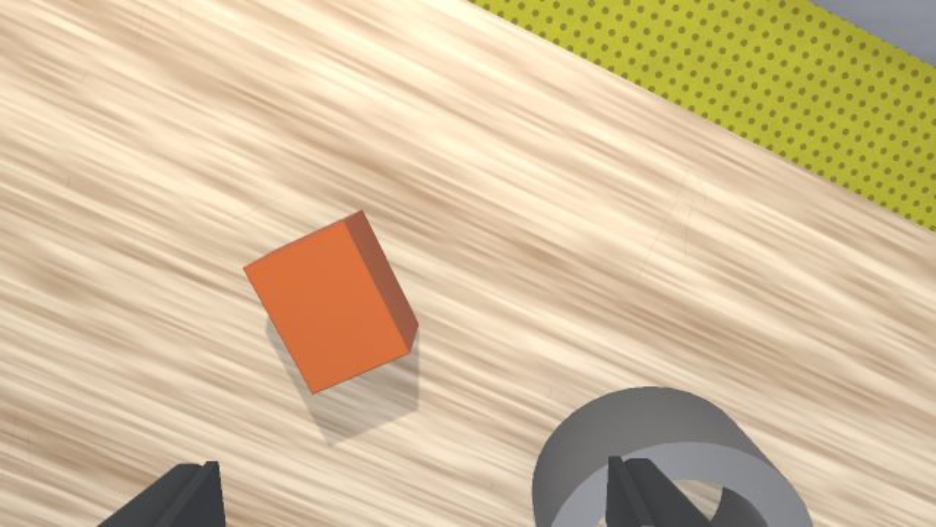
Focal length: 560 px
- gripper line-up move for pixel (828, 258) (centimetres; count right and down as positive): [17, -1]
- fingers closest to the roll of tape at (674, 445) or the block: block
- wrist frame vert delta from the gripper's centerline to pixel (601, 95) (centimetres; use signs: + is down): -7
- pixel (601, 95) offset from fingertips along pointing direction (centimetres): 16
- finger-to-pixel (699, 330) gap (centimetres): 19
- pixel (828, 258) approach-axis distance ahead of gripper (centimetres): 15
